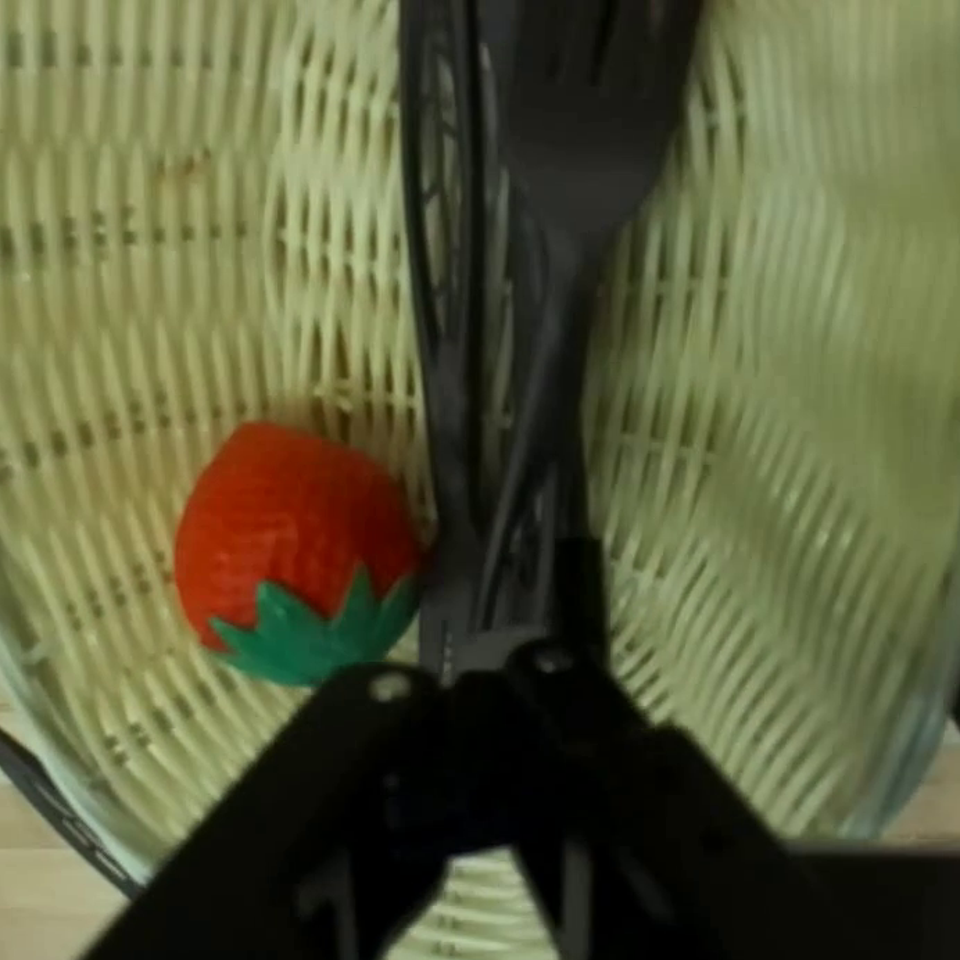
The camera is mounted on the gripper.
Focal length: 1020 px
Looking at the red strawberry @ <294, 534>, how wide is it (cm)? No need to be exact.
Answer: About 4 cm across.
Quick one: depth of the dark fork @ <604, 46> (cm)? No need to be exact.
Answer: Its depth is about 14 cm.
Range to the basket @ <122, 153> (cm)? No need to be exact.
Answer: 17 cm from the camera.
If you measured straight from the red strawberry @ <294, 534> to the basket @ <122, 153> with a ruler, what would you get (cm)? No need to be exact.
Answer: That's roughly 7 cm.
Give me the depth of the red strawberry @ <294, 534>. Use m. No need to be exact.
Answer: Maybe 0.16 m.
